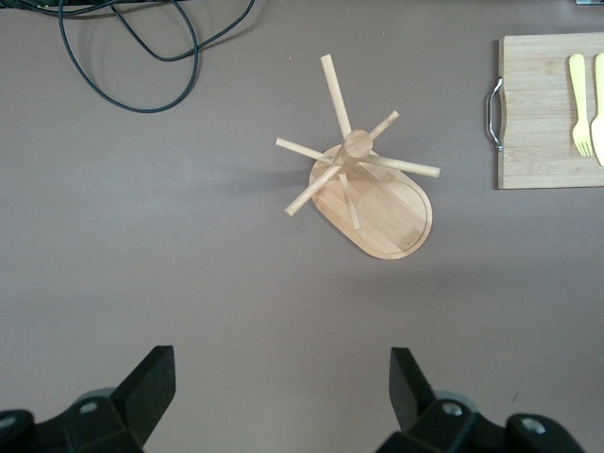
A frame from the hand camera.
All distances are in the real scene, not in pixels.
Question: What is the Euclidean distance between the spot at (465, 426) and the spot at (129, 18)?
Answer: 71.0 cm

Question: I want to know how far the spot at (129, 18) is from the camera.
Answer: 58.7 cm

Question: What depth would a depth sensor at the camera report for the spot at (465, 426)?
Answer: 9.7 cm

